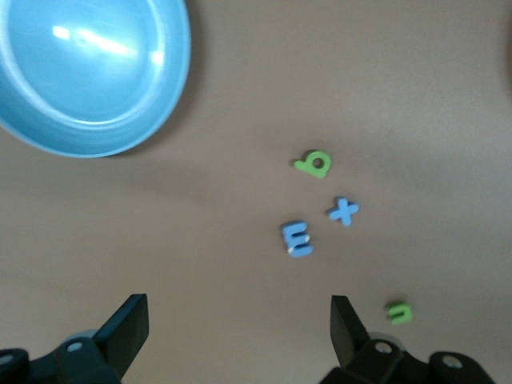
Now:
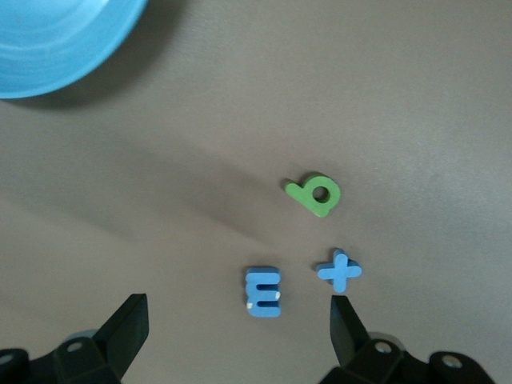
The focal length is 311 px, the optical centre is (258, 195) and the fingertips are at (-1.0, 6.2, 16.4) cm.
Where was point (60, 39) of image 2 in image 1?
[135, 108]
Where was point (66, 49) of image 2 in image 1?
[142, 112]
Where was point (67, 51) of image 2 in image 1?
[143, 113]
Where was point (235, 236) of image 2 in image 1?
[269, 206]
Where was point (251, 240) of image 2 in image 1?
[280, 206]
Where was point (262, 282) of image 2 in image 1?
[294, 232]
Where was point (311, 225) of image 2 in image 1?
[317, 185]
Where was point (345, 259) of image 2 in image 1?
[345, 202]
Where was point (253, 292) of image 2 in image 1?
[290, 241]
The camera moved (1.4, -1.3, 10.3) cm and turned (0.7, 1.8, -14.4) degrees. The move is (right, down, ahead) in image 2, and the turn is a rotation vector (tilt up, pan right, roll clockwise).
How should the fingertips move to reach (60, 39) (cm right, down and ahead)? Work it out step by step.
In image 1: (135, 108)
Lens distortion: small
Corrected for the turn = (135, 108) rotated by (-0.7, -1.8, 14.4) degrees = (150, 82)
Parallax in x = 150 − 60 = 90 px
Pixels from centre = 150 − 258 = -108 px
Depth = (focal length × move right − pixels from centre × move ahead) / parallax = (311 × 1.4 − (-108) × 10.3) / 90 = (435.4 − (-1112.4)) / 90 = 1547.8 / 90 = 17.2 cm
Right of the camera ≈ -11.1 cm
Down from the camera ≈ -8.8 cm
Offset = (right, down, depth) − fingertips = (-11.1, -8.8, 17.2) − (-1.0, 6.2, 16.4) = (-10.1, -15.0, 0.8) cm
Would the fingertips close on that exact spot? no
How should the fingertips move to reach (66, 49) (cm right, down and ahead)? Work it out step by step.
In image 1: (142, 112)
Lens distortion: small
Corrected for the turn = (142, 112) rotated by (-0.7, -1.8, 14.4) degrees = (155, 88)
Parallax in x = 155 − 66 = 89 px
Pixels from centre = 155 − 258 = -103 px
Depth = (focal length × move right − pixels from centre × move ahead) / parallax = (311 × 1.4 − (-103) × 10.3) / 89 = (435.4 − (-1060.9)) / 89 = 1496.3 / 89 = 16.8 cm
Right of the camera ≈ -10.5 cm
Down from the camera ≈ -8.0 cm
Offset = (right, down, depth) − fingertips = (-10.5, -8.0, 16.8) − (-1.0, 6.2, 16.4) = (-9.5, -14.2, 0.4) cm
Would the fingertips close on that exact spot? no
